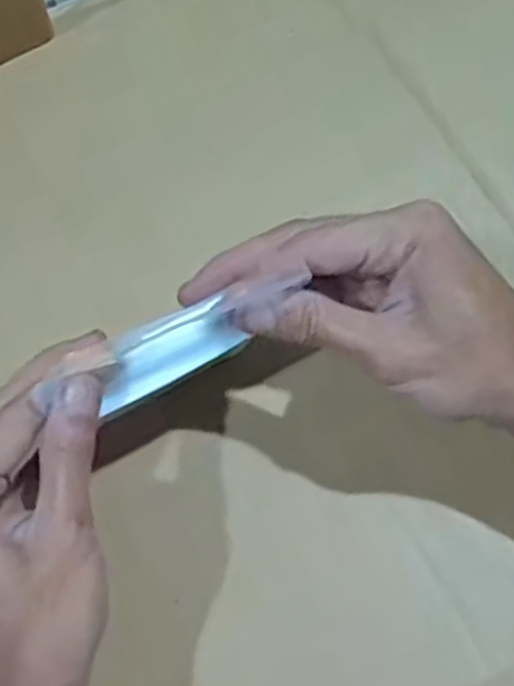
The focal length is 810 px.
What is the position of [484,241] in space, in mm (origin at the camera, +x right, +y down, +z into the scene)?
(120, -54, 448)

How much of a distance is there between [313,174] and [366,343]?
0.634 ft

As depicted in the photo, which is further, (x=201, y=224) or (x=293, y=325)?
(x=201, y=224)

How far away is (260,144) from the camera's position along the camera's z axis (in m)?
0.486

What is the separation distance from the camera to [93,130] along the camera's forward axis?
47.7 centimetres

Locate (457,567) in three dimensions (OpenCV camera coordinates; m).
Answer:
(0.093, 0.105, 0.388)

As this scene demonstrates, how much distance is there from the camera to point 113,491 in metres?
0.384

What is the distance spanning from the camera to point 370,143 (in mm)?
472

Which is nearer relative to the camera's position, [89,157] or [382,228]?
[382,228]

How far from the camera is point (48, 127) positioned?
47.3 centimetres

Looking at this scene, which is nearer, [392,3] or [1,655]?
[1,655]

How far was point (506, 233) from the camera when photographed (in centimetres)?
44.3

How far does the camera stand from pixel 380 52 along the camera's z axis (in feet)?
1.575

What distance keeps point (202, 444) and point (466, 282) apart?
0.161 metres

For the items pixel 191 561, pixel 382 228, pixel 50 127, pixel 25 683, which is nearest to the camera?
pixel 25 683

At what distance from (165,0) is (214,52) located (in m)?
0.044

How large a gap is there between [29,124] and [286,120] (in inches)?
5.93

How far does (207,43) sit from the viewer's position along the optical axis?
492 millimetres

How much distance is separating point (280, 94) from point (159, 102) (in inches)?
2.82

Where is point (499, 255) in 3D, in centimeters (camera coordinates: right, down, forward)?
(12.7, -4.6, 44.5)

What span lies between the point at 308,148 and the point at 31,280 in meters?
0.178

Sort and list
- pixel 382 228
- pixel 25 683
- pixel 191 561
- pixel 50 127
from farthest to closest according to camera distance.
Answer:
pixel 50 127
pixel 191 561
pixel 382 228
pixel 25 683

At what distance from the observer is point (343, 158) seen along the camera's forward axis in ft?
1.558
